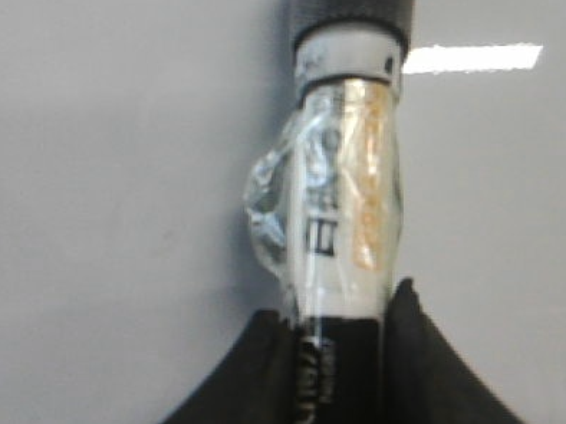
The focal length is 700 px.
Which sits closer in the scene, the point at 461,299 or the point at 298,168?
the point at 298,168

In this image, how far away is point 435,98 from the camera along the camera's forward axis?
5.60 inches

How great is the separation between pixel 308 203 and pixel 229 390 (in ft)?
0.118

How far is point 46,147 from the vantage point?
14.1 cm

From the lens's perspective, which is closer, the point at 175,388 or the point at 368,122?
the point at 368,122

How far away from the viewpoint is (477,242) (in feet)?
0.483

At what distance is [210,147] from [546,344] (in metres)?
0.084

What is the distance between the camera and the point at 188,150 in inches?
5.60

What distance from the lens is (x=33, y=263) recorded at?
145mm

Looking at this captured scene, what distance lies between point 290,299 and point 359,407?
21mm

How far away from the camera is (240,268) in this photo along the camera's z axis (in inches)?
5.76

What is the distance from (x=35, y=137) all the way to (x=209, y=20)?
40 millimetres

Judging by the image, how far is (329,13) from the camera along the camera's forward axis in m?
0.121

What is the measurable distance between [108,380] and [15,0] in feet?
0.250

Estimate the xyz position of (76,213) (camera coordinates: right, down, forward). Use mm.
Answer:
(-40, 0, 143)

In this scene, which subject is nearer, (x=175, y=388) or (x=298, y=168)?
(x=298, y=168)

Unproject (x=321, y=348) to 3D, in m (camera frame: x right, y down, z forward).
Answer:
(0.006, 0.021, 0.108)

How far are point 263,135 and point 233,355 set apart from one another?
54mm

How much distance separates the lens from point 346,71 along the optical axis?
119mm

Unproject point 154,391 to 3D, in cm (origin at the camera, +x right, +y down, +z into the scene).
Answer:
(-2.6, 3.7, 15.0)

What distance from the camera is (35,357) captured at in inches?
5.81
